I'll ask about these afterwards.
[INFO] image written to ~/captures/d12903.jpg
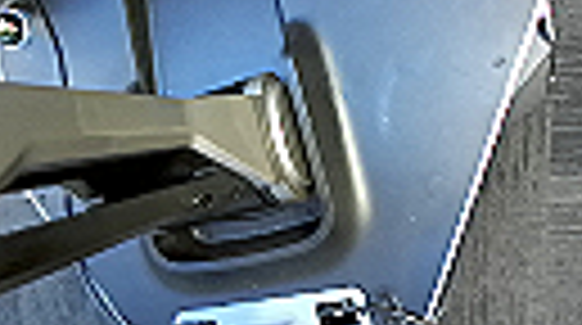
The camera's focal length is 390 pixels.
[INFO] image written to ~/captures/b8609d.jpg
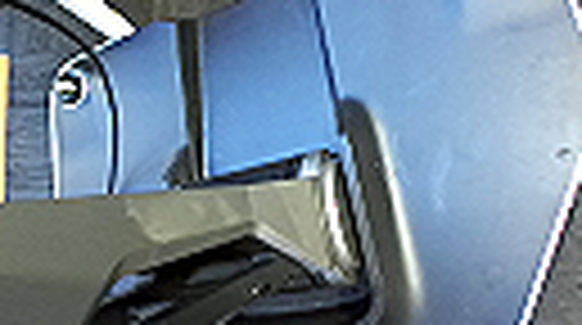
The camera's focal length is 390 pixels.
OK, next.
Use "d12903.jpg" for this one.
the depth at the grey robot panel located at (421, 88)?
38.3 cm
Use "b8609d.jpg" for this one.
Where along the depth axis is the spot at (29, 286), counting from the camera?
11.6 cm
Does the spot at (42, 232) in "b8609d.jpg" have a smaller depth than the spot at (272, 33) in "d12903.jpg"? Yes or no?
yes
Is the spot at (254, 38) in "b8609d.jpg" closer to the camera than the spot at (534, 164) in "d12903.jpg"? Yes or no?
yes
